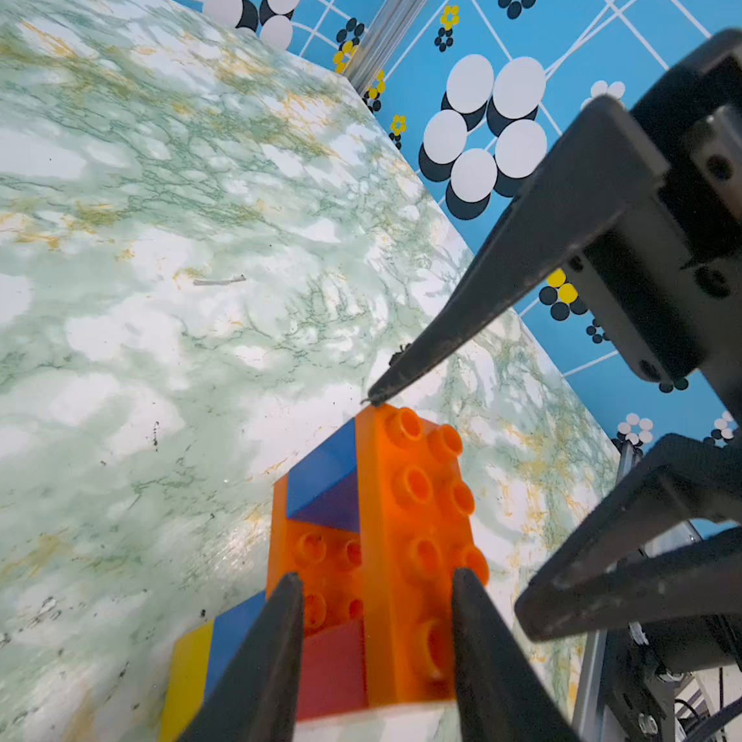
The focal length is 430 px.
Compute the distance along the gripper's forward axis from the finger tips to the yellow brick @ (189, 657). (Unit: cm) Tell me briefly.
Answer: 3.2 cm.
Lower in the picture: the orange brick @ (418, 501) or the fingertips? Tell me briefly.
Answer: The fingertips are lower in the picture.
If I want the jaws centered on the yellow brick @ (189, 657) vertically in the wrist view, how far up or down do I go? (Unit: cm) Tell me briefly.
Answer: Approximately 7.9 cm down.
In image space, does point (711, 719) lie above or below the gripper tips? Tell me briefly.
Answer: Point (711, 719) appears below the gripper tips in the photo.
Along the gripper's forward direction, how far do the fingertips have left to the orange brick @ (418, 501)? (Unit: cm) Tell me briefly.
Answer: Roughly 1.5 cm.
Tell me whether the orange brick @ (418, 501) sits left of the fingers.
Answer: no
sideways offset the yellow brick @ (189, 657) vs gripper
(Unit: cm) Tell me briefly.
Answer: 6.5 cm left, roughly.
